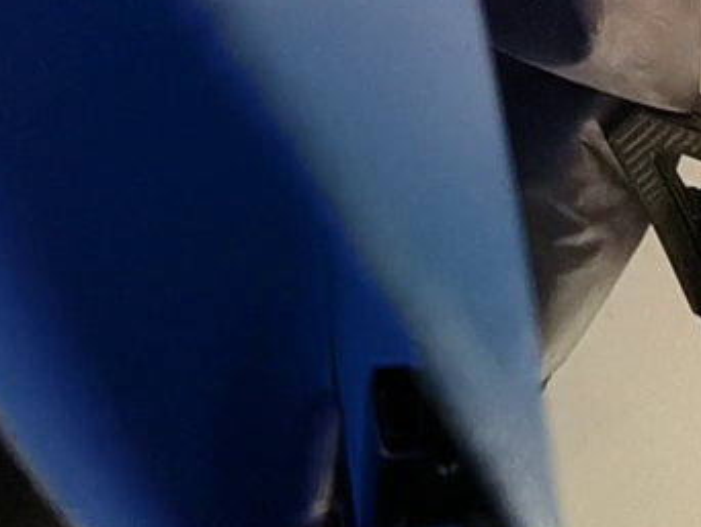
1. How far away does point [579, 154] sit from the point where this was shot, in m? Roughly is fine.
0.19 m
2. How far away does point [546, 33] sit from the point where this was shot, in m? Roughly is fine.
0.16 m
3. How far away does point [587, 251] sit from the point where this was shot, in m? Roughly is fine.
0.20 m
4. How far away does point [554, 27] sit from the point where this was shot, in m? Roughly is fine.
0.16 m
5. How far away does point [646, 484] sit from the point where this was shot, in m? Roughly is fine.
0.65 m
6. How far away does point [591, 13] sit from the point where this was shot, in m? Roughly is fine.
0.15 m
